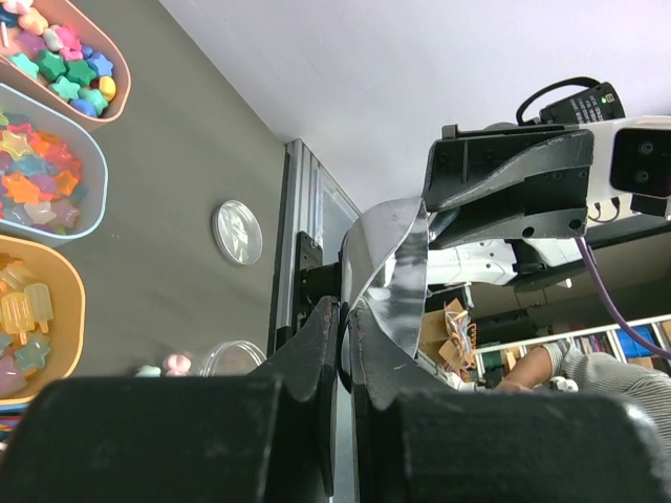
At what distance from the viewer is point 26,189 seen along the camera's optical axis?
301 millimetres

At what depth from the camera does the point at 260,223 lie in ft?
1.987

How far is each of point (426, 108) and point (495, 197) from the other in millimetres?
525

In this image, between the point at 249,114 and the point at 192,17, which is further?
the point at 249,114

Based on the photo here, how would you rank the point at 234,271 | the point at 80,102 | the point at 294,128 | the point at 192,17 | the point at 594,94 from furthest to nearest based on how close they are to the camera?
the point at 294,128
the point at 192,17
the point at 234,271
the point at 80,102
the point at 594,94

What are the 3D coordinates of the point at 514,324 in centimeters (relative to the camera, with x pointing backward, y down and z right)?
(-418.9, 74.2, 178.1)

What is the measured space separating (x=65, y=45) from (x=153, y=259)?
205 millimetres

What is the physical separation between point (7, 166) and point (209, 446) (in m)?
0.359

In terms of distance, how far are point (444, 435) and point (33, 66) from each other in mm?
426

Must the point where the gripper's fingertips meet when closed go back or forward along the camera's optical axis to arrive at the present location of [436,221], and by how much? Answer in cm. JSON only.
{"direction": "forward", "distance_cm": 9.7}

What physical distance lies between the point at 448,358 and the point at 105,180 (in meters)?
3.120

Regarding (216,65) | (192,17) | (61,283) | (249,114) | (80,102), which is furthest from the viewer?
(249,114)

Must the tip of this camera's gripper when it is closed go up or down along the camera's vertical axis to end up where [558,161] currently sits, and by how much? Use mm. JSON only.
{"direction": "up", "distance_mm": 76}

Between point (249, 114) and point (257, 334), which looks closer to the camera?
point (257, 334)

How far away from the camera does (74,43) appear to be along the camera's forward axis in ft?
1.190

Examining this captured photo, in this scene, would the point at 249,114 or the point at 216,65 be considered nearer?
the point at 216,65

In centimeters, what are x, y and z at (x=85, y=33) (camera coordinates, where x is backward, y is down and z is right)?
(-36.6, -19.8, -23.1)

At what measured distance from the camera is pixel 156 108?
472 millimetres

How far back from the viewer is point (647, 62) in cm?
68.4

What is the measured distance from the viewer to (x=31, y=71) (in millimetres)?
327

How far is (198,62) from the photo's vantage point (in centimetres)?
57.1

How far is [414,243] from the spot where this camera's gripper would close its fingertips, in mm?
44

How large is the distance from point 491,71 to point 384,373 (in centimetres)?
73.9

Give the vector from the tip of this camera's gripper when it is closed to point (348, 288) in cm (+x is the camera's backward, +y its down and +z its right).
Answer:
(1.3, -0.7, 0.2)

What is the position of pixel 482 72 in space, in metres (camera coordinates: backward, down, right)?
(-0.693, -0.306, 0.242)

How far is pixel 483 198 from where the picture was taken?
11.02 inches

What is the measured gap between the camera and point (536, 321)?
4.154 metres
